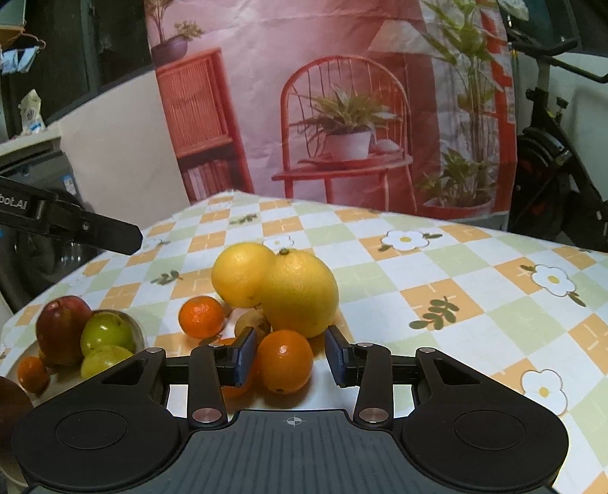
Tell me how far into the scene the spot at (296, 317) sits, measured from the camera. Use a full sentence.
Answer: The spot at (296, 317) has a depth from the camera of 0.179 meters.
Tell me how far into the scene the spot at (153, 262) sits, measured from the camera. Use a full sentence.
Answer: The spot at (153, 262) has a depth from the camera of 0.370 meters.
Tell me how far into the scene the spot at (487, 332) sits, measured from the camera. Use a full sentence.
Answer: The spot at (487, 332) has a depth from the camera of 0.168 meters.
